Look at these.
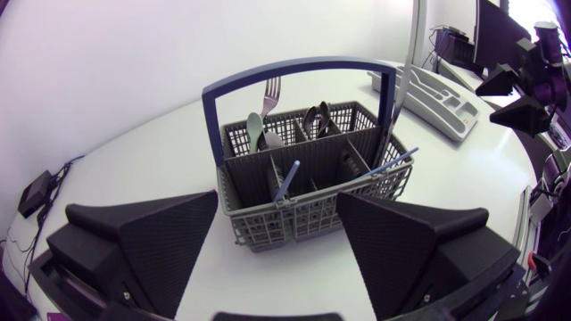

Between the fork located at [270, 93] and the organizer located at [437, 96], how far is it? 560 mm
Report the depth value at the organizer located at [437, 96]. 476 mm
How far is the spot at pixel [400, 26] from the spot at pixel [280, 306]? 1438 mm
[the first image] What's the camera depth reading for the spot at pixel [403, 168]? 197 mm
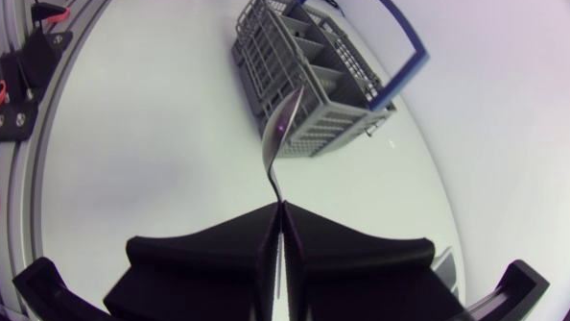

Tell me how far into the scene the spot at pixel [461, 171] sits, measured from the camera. 528 mm
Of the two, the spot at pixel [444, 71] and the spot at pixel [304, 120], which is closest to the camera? The spot at pixel [304, 120]
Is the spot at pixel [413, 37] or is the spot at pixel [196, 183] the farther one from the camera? The spot at pixel [196, 183]
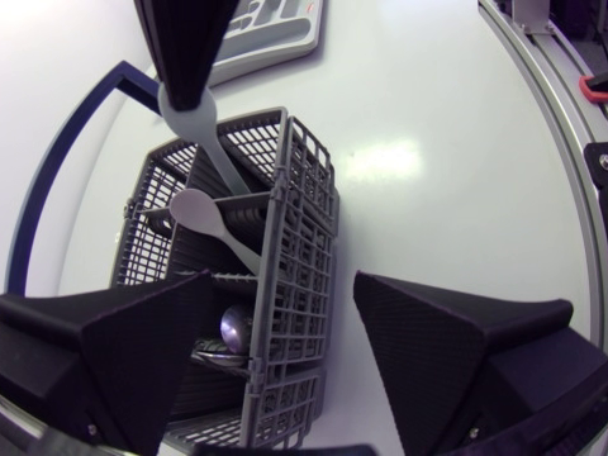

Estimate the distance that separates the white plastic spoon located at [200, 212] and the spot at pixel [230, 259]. 52 mm
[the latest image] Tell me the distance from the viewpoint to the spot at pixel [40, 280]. 448 mm
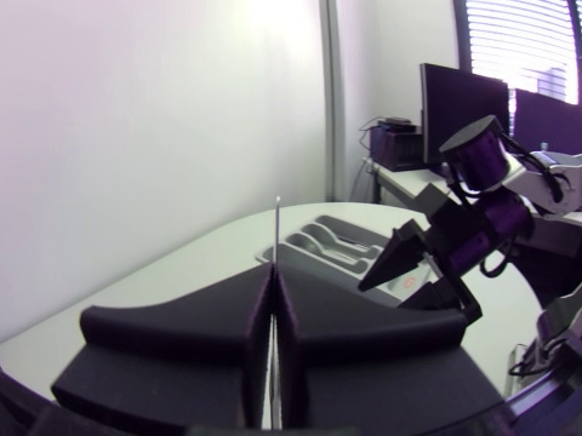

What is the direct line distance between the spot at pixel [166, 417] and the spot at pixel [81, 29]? 722 mm
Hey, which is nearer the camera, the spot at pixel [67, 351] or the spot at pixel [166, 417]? The spot at pixel [166, 417]
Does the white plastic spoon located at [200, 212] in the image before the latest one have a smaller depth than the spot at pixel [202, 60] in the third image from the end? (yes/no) Yes
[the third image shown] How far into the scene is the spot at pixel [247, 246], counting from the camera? 218 mm
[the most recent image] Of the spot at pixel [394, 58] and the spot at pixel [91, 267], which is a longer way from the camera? The spot at pixel [394, 58]
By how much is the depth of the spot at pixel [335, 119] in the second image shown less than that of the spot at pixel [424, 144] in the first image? 163 mm
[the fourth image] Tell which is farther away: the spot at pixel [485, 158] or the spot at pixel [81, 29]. The spot at pixel [81, 29]
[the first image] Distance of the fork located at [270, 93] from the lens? 272 mm
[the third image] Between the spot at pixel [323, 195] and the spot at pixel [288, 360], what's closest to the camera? The spot at pixel [288, 360]
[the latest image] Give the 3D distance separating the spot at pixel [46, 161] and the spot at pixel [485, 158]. 747 mm
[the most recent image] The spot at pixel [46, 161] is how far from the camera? 415 mm
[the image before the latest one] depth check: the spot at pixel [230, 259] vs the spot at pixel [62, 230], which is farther The spot at pixel [62, 230]
